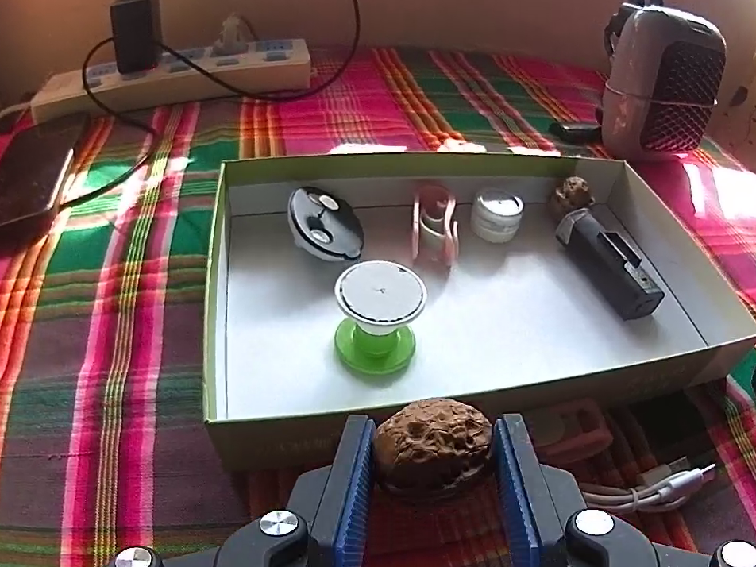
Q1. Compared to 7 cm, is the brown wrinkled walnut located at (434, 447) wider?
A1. no

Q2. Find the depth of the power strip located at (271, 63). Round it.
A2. 35 cm.

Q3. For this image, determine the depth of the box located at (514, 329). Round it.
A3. The box located at (514, 329) sits about 22 cm away.

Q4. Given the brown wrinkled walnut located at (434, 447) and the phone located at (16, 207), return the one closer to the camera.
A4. Looks like the brown wrinkled walnut.

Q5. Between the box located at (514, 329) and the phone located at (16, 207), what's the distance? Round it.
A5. Close to 30 cm.

